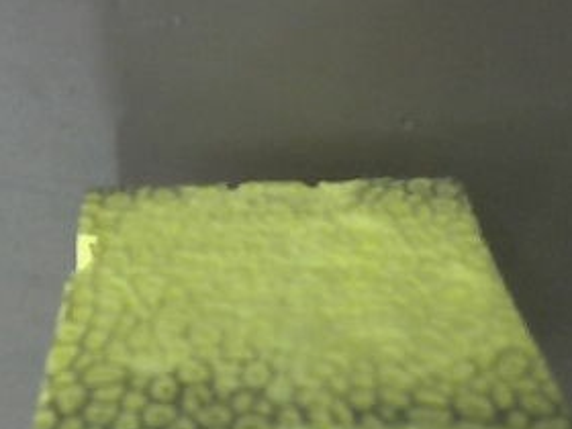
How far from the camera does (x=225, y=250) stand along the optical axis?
0.136 metres

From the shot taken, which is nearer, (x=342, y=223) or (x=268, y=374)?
(x=268, y=374)

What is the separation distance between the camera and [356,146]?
0.527ft

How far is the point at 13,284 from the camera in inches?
6.90

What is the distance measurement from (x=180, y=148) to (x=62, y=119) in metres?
0.021

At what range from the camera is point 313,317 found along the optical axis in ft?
0.403

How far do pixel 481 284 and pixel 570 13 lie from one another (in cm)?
4.8

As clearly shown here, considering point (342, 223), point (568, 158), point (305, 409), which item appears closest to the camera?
point (305, 409)

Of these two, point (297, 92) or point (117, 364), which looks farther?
point (297, 92)

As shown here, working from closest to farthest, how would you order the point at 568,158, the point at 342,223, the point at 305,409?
the point at 305,409
the point at 342,223
the point at 568,158

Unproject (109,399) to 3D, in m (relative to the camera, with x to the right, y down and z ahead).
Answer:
(-0.021, 0.022, 0.110)

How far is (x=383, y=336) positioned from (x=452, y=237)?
0.026m

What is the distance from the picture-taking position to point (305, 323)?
0.121 metres

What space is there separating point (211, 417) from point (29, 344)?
0.086 m

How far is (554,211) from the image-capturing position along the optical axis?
16.8 centimetres

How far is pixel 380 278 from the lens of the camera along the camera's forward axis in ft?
0.428

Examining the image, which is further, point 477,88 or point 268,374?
point 477,88

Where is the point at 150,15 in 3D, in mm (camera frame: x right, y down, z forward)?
(-22, -32, 148)

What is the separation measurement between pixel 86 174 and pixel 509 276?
0.255ft

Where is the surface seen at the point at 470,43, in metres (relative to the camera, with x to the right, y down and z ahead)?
(0.029, -0.027, 0.152)

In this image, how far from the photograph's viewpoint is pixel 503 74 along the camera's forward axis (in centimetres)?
15.4

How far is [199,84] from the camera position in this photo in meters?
0.155

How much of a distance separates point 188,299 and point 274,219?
0.076 feet
